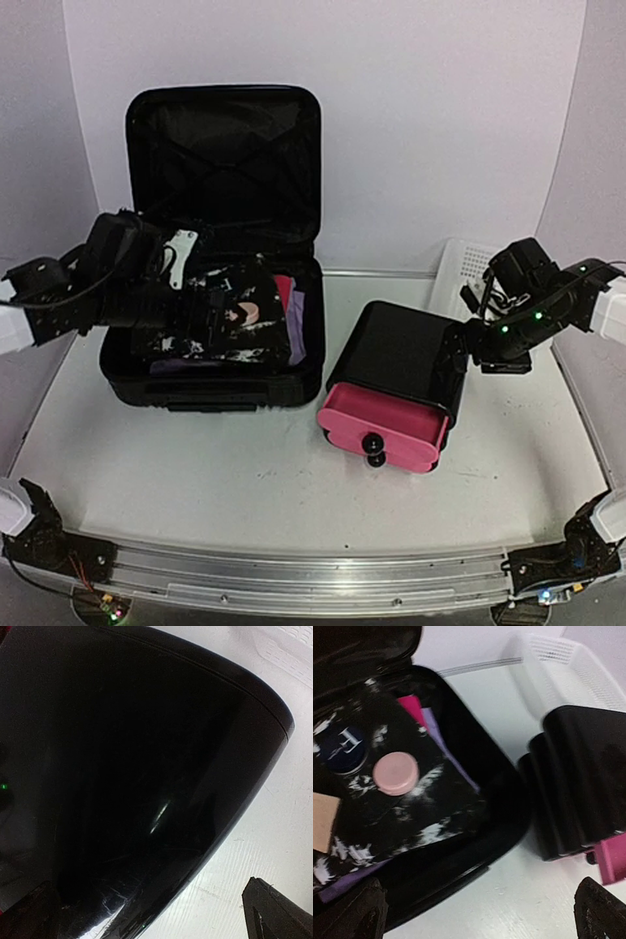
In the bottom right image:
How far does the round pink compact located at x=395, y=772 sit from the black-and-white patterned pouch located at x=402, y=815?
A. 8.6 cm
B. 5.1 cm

B

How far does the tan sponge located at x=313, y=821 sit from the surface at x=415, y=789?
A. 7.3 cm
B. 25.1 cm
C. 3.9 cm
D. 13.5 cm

D

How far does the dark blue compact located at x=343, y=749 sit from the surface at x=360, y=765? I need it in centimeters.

3.1 cm.

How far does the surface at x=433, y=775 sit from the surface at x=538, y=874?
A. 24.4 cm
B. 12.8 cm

A

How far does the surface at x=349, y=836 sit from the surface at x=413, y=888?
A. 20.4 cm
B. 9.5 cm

B

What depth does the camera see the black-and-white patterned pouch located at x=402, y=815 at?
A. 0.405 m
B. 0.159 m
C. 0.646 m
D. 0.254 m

D

